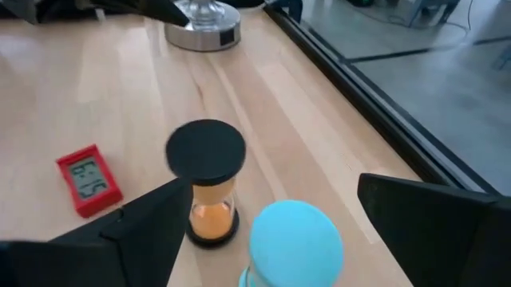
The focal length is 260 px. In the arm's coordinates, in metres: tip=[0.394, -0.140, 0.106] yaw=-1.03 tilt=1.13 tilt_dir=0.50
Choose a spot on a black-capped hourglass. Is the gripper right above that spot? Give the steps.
Black-capped hourglass: at (206, 185)
Spot straight below the gripper: (271, 216)
Offset right in the picture ≈ -0.034 m
Offset up in the picture ≈ 0.019 m
Picture right, in the arm's axes = (cos(yaw), sin(yaw)) = (cos(-1.03), sin(-1.03)) = (0.515, -0.857)
Picture up, in the arm's axes = (-sin(yaw), cos(yaw)) = (0.857, 0.515)
Move = offset right × picture right + offset up × picture up = -0.034 × (0.515, -0.857) + 0.019 × (0.857, 0.515) = (-0.001, 0.039) m
Goal = tip + move = (0.394, -0.140) + (-0.001, 0.039) = (0.393, -0.101) m
Distance to move = √((-0.001)² + 0.039²) = 0.039 m
Lined up (within 0.02 m)? 0.039 ≥ 0.02, so no
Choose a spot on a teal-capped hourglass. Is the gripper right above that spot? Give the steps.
Teal-capped hourglass: at (295, 244)
Spot straight below the gripper: (271, 216)
Offset right in the picture ≈ 0.011 m
Offset up in the picture ≈ -0.013 m
Picture right, in the arm's axes = (cos(yaw), sin(yaw)) = (cos(-1.03), sin(-1.03)) = (0.515, -0.857)
Picture up, in the arm's axes = (-sin(yaw), cos(yaw)) = (0.857, 0.515)
Move = offset right × picture right + offset up × picture up = 0.011 × (0.515, -0.857) + (-0.013) × (0.857, 0.515) = (-0.005, -0.016) m
Goal = tip + move = (0.394, -0.140) + (-0.005, -0.016) = (0.389, -0.156) m
Distance to move = √((-0.005)² + (-0.016)²) = 0.017 m
Lined up (within 0.02 m)? 0.017 < 0.02, so yes
